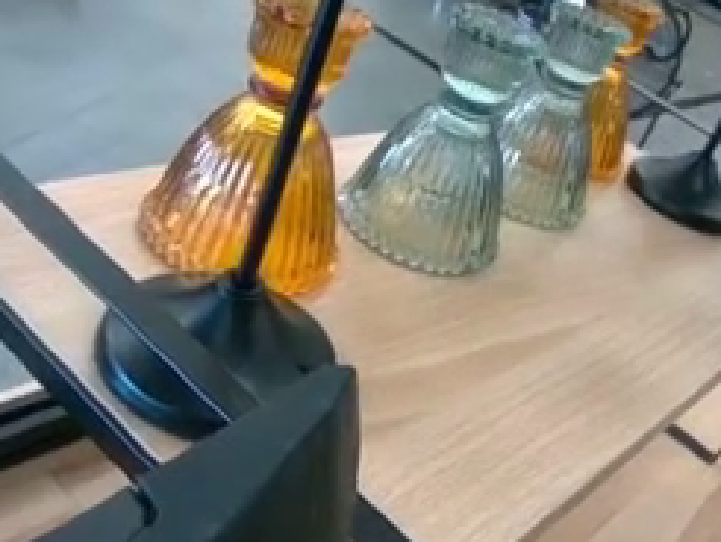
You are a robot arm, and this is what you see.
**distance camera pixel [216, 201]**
339mm.

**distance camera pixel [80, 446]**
418mm.

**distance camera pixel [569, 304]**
382mm.

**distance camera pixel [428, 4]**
2978mm.

